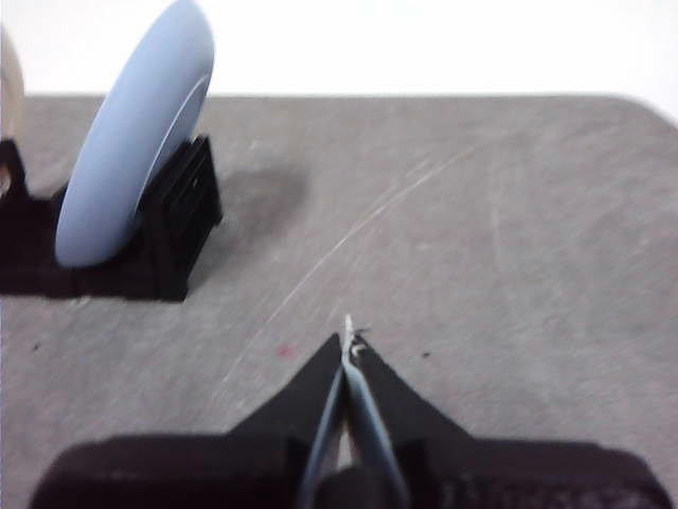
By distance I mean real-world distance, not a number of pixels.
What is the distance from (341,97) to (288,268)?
1.368ft

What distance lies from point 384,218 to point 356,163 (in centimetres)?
12.1

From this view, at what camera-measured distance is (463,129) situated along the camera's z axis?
0.62 meters

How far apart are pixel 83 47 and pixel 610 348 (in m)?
0.72

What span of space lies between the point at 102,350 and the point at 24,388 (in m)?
0.04

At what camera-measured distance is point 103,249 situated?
296 millimetres

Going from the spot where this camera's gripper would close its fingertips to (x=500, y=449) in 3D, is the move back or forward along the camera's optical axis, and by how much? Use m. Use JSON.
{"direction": "back", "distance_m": 0.076}

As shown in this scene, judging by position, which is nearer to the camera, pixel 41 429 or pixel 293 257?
pixel 41 429

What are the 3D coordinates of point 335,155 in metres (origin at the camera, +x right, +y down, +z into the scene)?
(-0.014, -0.114, 0.554)

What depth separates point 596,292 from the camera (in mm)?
354

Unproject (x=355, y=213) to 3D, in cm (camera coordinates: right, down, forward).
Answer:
(0.7, -3.7, 44.8)

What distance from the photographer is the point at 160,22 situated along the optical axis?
10.36 inches

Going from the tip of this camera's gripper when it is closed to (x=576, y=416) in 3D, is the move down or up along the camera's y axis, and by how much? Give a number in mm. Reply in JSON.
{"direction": "down", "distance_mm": 65}

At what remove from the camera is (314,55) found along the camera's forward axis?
676 mm

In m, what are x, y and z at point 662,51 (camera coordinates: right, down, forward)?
(0.445, -0.285, 0.674)

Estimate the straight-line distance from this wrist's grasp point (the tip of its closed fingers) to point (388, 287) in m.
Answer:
0.23

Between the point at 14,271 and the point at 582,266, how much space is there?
42.2cm

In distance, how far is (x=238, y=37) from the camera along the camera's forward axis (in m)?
0.66

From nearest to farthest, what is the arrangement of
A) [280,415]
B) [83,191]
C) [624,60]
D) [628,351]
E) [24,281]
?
[280,415]
[83,191]
[628,351]
[24,281]
[624,60]

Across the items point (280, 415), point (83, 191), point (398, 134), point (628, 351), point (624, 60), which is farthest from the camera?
point (624, 60)

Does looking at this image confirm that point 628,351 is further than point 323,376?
Yes

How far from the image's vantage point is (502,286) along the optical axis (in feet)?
1.18

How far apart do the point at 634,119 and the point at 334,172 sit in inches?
17.37

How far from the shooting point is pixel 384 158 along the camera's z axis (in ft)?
1.79

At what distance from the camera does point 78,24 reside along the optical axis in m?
0.64

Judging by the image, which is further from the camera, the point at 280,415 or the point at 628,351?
the point at 628,351

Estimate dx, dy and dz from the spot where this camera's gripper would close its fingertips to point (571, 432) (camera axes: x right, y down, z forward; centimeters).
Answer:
(12.1, 7.0, 12.5)
